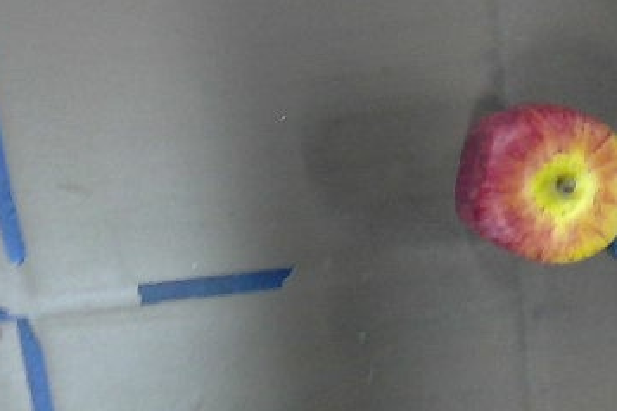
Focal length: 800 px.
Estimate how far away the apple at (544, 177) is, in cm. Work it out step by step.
Physical span ≈ 6.1 cm
Edge pixels: (527, 257), (561, 105)
Span in pixels = √((561 − 527)² + (257 − 105)²) = 156 px
Depth = focal length × physical span ÷ span in pixels = 800 × 6.1 ÷ 156 = 31.3 cm
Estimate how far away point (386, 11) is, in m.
0.36
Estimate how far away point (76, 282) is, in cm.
38.2
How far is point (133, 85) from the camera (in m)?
0.36
